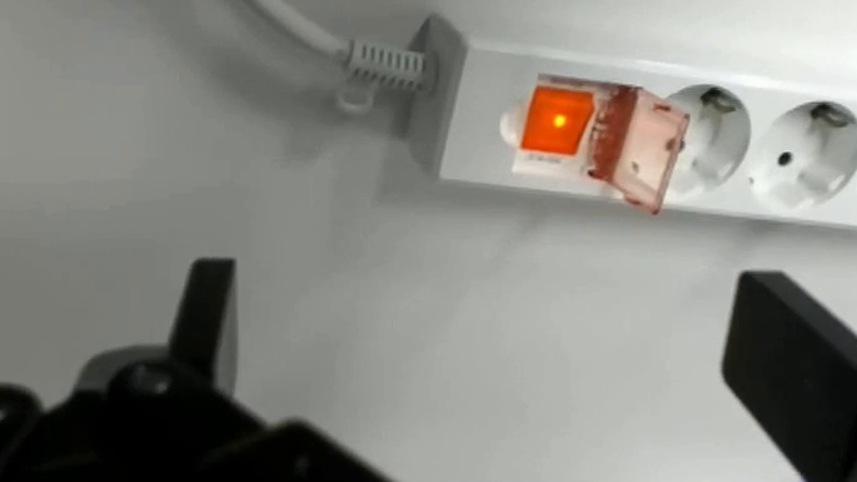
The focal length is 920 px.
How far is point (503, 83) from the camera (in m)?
0.289
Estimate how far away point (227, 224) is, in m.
0.337
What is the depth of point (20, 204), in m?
0.324
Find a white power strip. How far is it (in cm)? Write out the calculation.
Pixel: (802, 155)
Endpoints: (751, 217), (774, 81)
Size in pixels = √((774 - 751)² + (217 - 81)²) = 138 px
True size ≈ 4.8 cm
Distance = focal length × true size / size in pixels = 920 × 4.8 / 138 = 32.0 cm
